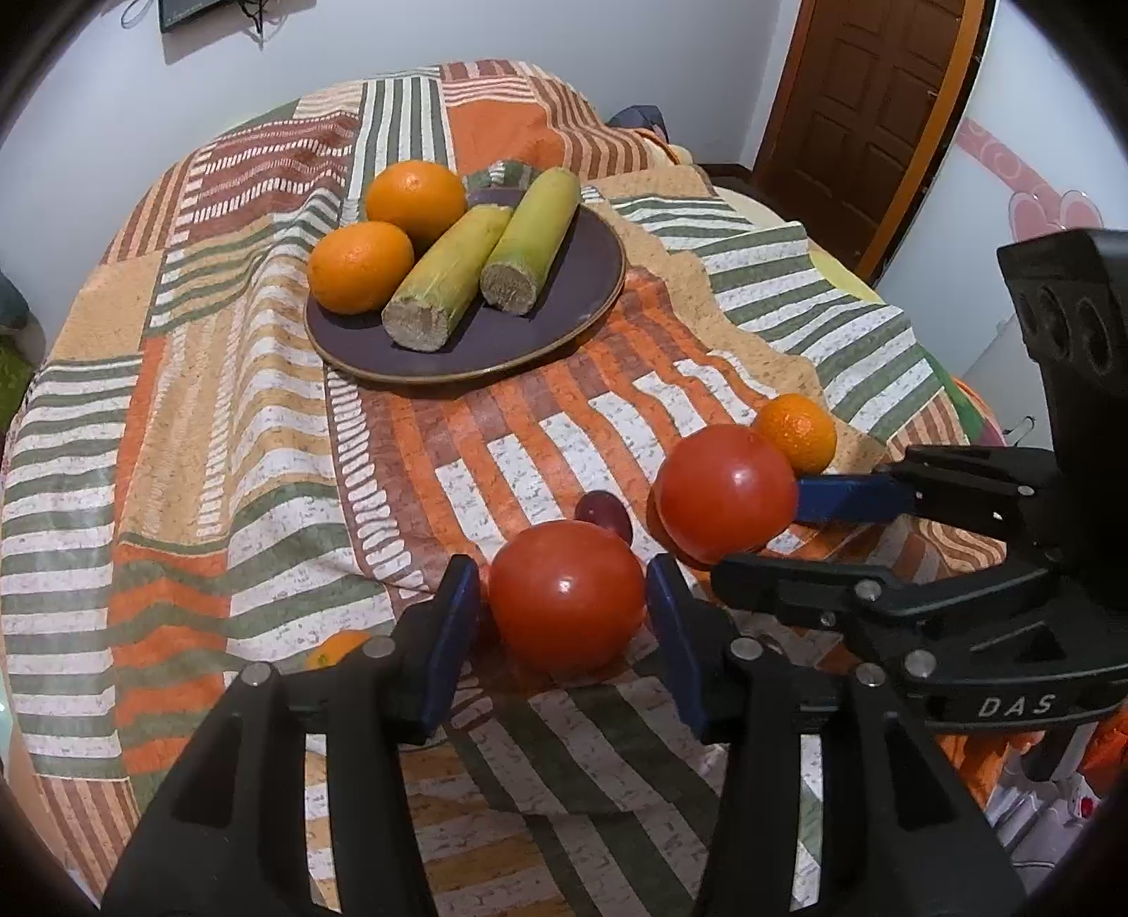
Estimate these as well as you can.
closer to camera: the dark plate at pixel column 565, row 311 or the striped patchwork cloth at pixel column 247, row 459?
the striped patchwork cloth
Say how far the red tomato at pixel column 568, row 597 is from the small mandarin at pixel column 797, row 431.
11.1 centimeters
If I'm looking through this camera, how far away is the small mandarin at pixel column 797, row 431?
15.3 centimeters
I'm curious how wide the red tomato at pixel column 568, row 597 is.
4.4 centimeters
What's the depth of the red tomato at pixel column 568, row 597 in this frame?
10.5 centimeters
